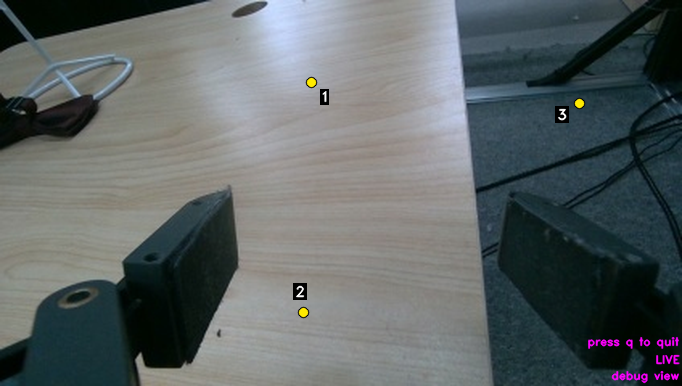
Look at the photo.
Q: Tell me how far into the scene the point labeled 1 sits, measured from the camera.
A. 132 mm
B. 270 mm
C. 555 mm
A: B
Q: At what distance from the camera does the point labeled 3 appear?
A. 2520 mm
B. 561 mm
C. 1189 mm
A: C
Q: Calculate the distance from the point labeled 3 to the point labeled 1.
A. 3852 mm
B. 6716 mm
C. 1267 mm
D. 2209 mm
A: C
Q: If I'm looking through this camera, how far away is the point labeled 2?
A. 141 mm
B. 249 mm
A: A
